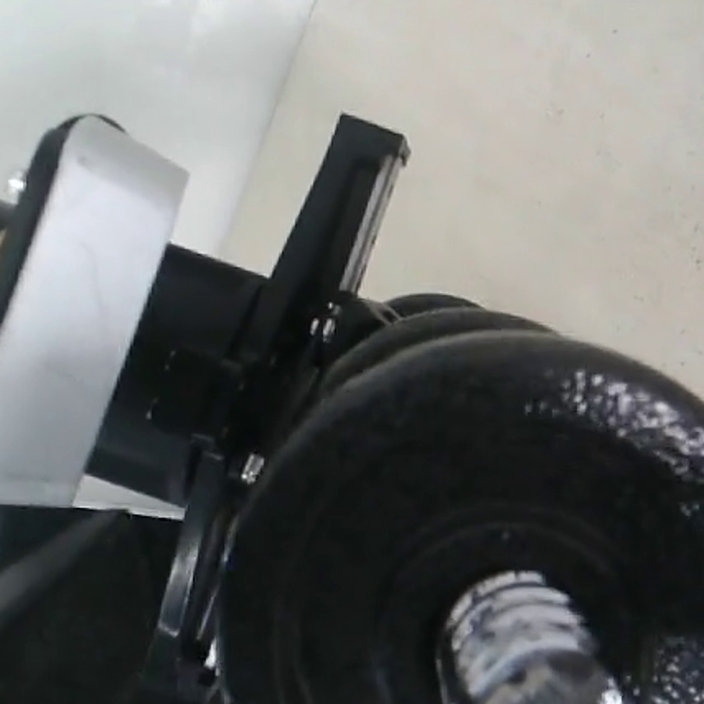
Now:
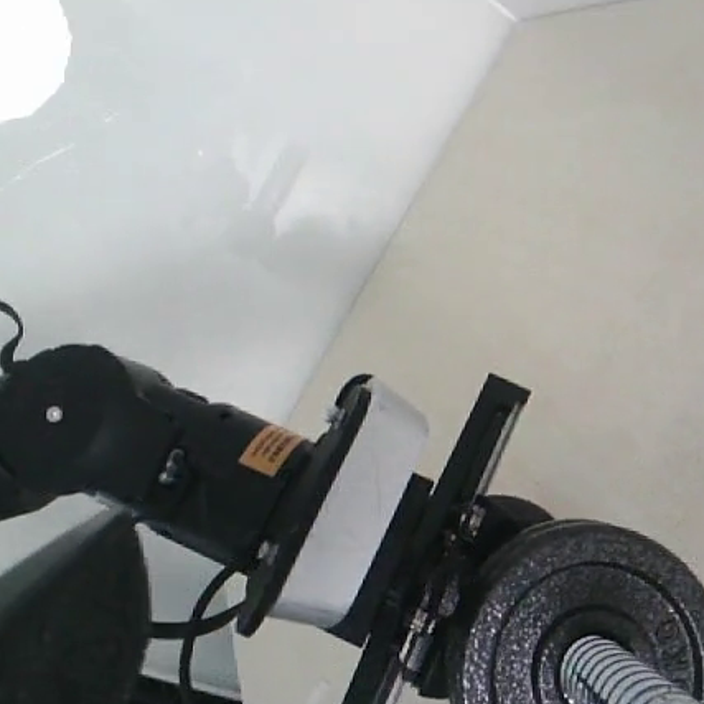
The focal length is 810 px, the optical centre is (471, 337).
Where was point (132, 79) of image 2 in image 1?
out of view
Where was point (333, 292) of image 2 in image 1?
[247, 83]
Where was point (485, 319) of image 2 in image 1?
[415, 88]
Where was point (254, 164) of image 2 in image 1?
out of view
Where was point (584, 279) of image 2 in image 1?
[526, 17]
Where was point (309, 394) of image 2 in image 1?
[238, 208]
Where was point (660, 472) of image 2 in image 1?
[625, 243]
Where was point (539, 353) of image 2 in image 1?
[479, 120]
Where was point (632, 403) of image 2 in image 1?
[589, 162]
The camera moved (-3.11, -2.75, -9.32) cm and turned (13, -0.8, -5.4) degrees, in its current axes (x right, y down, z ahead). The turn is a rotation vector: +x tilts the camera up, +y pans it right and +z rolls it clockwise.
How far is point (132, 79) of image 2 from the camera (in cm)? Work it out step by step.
Match in image 1: out of view, so can't triangulate
Estimated depth ≈ 76.4 cm
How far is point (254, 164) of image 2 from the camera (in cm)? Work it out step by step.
Match in image 1: out of view, so can't triangulate
Estimated depth ≈ 82.0 cm
